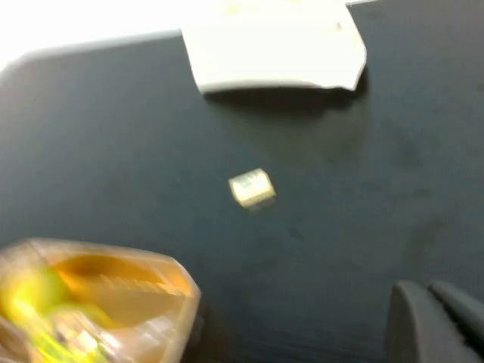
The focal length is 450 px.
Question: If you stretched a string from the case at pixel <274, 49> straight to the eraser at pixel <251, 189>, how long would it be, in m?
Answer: roughly 0.189 metres

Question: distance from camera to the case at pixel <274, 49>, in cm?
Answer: roughly 52.9 centimetres

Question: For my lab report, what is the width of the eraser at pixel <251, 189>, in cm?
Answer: roughly 3.8 centimetres

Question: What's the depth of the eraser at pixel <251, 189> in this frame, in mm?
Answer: roughly 436 millimetres

